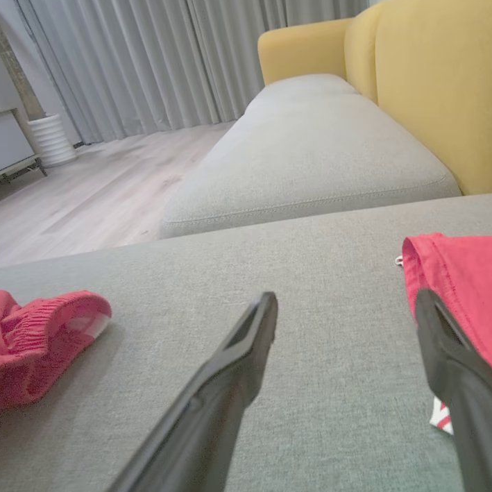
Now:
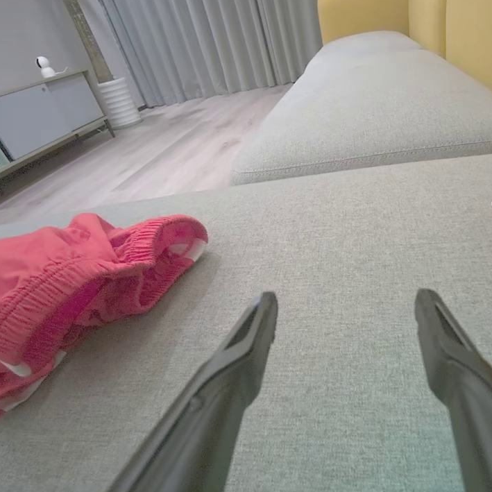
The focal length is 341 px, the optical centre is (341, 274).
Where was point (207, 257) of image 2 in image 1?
[110, 330]
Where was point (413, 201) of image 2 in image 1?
[325, 259]
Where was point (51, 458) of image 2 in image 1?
out of view
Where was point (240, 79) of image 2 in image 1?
[183, 116]
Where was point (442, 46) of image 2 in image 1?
[374, 91]
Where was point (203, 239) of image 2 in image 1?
[106, 314]
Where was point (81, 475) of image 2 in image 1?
out of view
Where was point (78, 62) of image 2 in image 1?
[6, 99]
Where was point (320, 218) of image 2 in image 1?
[233, 281]
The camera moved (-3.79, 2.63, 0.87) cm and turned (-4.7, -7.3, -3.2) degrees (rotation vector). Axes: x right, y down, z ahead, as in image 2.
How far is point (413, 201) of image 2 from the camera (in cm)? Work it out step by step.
Same point in image 1: (325, 259)
Lens distortion: small
Corrected for the turn = (325, 259) rotated by (4.7, 7.3, 3.2) degrees = (370, 231)
Parallax in x = 370 - 413 = -43 px
Pixels from centre = 370 - 341 = 29 px
Depth = (focal length * move right - pixels from centre * move ahead) / parallax = (341 * (-3.79) - 29 * 0.87) / (-43) = (-1292.39 - 25.23) / (-43) = -1317.62 / (-43) = 30.6 cm
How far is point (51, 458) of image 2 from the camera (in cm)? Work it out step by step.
Same point in image 1: out of view, so can't triangulate
Depth by eye ~ 17.0 cm
